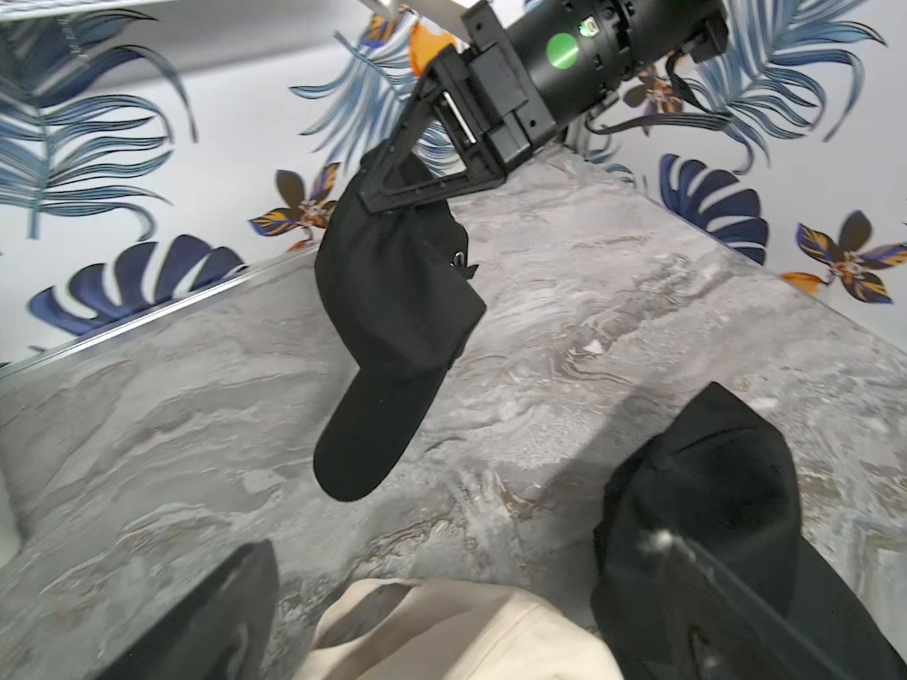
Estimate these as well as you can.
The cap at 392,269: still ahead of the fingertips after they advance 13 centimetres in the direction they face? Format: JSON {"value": true}
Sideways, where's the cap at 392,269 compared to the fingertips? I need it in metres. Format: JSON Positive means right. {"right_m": -0.044}
